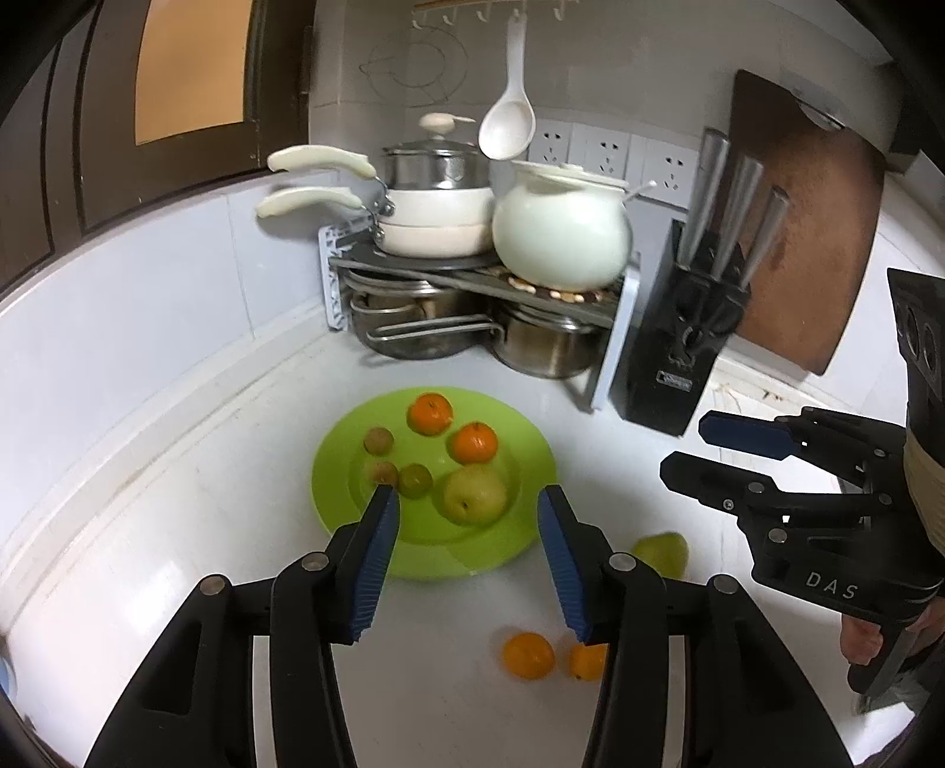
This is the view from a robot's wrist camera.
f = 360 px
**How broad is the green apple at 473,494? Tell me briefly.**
About 1.9 in.

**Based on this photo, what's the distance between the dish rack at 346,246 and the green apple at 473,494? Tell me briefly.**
~15.3 in

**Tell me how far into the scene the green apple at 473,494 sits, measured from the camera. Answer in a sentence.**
I'd say 10.4 in.

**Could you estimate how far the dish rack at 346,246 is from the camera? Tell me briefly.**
Close to 18.0 in.

